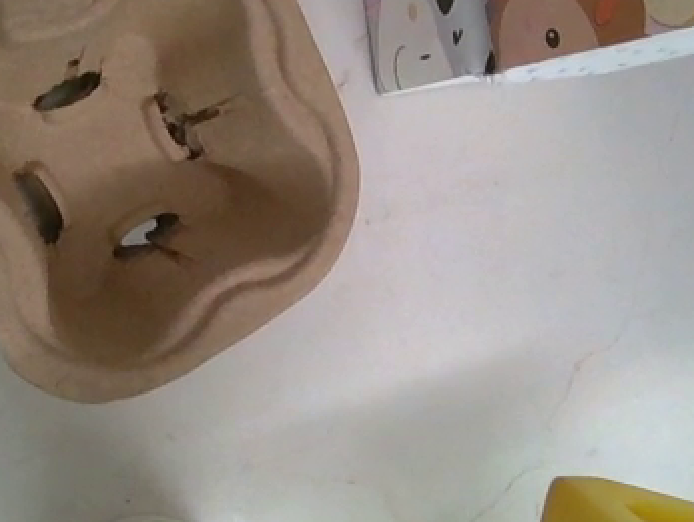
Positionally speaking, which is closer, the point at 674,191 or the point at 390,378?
the point at 390,378

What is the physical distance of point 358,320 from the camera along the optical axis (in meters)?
0.294

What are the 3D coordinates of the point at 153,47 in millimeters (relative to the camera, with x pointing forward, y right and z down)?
(215, -55, -60)

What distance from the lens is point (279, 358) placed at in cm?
27.6

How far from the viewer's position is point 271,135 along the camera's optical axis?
8.33 inches

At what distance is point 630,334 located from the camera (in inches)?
14.85

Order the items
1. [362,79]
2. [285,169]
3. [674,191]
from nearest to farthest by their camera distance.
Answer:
1. [285,169]
2. [362,79]
3. [674,191]

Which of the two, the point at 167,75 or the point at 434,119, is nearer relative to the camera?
the point at 167,75

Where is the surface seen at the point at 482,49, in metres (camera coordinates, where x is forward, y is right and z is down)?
(0.241, 0.040, -0.063)

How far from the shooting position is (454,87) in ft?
1.024

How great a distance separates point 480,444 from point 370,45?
0.164 meters

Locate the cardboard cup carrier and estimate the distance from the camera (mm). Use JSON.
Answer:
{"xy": [105, 147], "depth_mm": 215}

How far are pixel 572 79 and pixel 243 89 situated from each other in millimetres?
188

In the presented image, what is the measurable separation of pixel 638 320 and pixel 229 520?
21.2 centimetres

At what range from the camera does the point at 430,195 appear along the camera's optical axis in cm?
30.9

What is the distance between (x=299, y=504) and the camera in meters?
0.285

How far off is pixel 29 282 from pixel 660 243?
0.991 feet

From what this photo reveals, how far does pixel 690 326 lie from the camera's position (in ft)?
1.313
